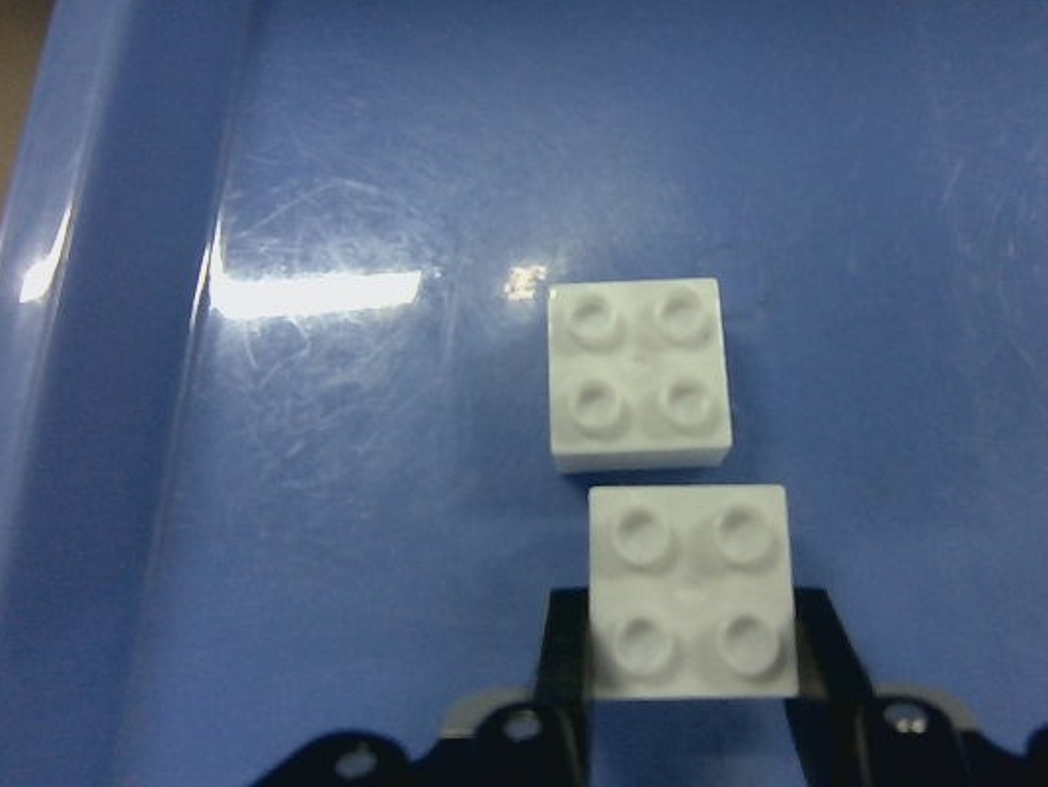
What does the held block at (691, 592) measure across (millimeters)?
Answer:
32 mm.
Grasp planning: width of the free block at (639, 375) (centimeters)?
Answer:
3 cm.
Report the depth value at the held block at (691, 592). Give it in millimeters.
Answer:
144 mm.
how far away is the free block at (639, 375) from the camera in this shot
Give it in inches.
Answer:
6 in.
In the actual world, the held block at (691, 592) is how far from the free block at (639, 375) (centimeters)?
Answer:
4 cm.
